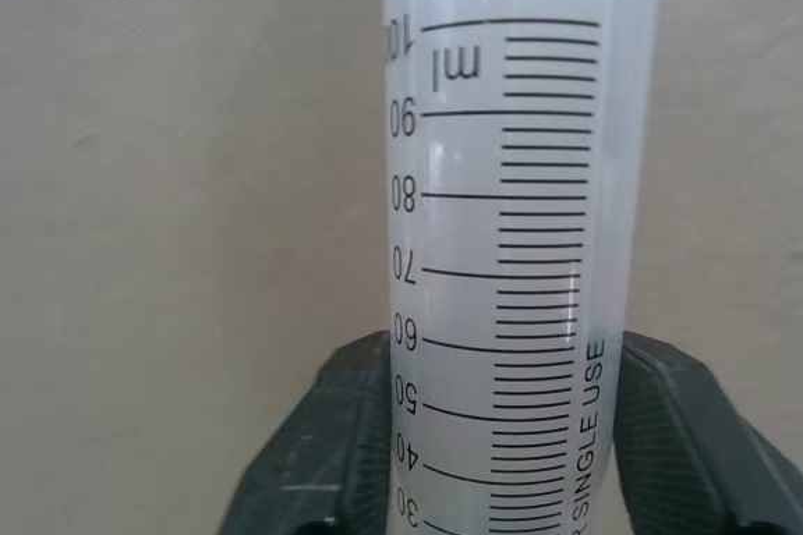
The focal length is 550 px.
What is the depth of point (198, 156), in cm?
10.5
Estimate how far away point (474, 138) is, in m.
0.07
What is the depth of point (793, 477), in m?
0.06
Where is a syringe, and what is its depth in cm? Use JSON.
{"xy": [519, 77], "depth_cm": 6.7}
